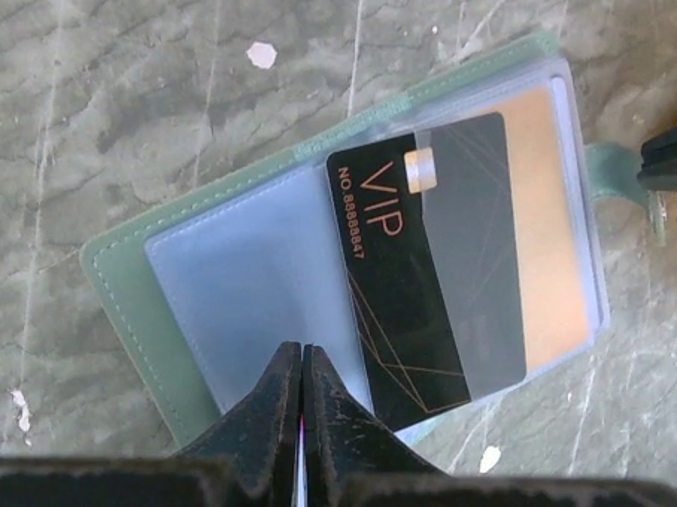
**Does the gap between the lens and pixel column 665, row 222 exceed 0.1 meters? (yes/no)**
Yes.

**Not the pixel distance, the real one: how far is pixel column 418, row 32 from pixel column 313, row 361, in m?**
Somewhere around 0.101 meters.

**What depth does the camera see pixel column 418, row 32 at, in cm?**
17.2 centimeters.

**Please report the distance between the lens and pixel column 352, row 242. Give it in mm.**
Its depth is about 156 millimeters.

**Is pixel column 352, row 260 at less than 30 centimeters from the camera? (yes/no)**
Yes.

